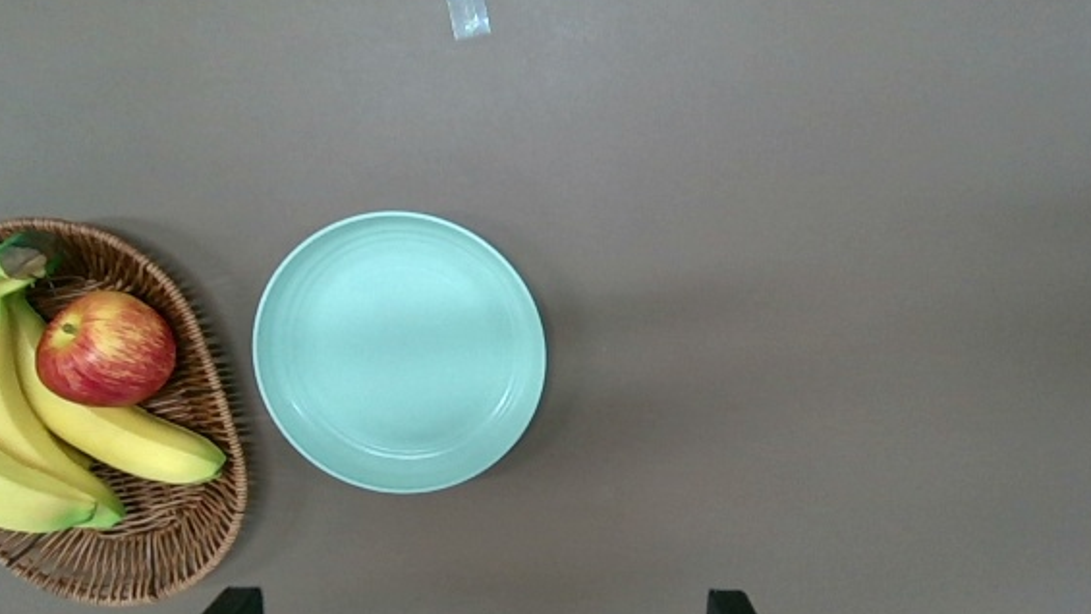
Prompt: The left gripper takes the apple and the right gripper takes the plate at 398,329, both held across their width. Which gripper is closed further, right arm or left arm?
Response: left arm

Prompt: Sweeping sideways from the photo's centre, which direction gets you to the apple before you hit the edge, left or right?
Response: left

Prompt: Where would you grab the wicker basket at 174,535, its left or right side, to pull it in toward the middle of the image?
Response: right

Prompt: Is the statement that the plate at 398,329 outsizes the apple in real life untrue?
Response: no

